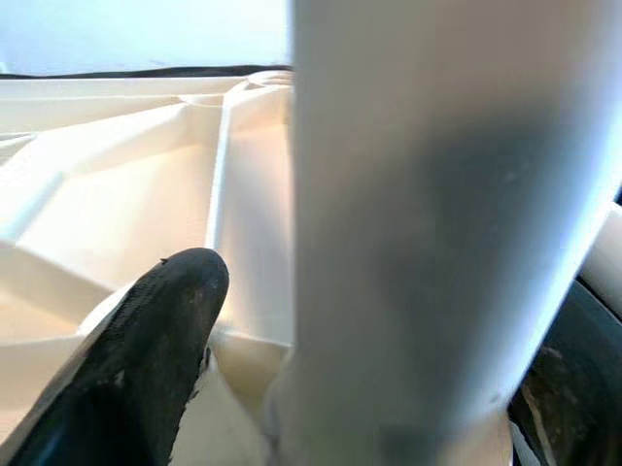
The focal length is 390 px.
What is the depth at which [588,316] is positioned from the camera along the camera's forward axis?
0.206ft

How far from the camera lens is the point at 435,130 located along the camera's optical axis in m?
0.061

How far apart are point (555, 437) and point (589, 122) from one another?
5.0cm

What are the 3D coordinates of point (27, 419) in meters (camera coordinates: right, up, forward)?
(-0.045, -0.030, 0.061)

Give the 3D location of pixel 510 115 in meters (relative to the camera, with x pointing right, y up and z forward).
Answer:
(0.029, 0.017, 0.056)

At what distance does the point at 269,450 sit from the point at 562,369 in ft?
0.195

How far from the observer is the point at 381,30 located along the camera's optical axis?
7.0 cm

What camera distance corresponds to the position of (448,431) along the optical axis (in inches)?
2.51

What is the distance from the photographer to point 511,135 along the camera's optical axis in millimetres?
56

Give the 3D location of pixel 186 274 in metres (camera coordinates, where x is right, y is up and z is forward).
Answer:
(-0.027, -0.010, 0.082)

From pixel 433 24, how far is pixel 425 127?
1.7 cm

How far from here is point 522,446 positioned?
69 mm

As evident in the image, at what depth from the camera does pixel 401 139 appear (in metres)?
0.065

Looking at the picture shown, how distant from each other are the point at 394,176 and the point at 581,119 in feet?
0.091

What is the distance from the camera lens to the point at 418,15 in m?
0.064

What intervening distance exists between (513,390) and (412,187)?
4.1 cm

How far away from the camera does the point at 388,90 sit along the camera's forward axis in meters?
0.069

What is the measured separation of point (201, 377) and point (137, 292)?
2.9 cm
